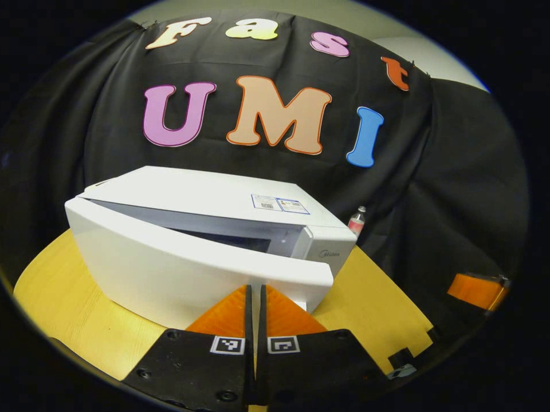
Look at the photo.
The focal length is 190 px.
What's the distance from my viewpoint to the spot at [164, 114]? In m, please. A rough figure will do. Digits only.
0.52
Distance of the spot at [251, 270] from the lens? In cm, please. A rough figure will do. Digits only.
13
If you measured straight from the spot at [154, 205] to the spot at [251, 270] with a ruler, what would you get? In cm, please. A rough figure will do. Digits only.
15
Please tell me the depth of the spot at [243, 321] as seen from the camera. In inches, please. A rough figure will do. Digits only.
3
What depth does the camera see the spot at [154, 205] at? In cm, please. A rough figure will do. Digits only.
19
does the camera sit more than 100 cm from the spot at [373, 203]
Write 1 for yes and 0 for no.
0
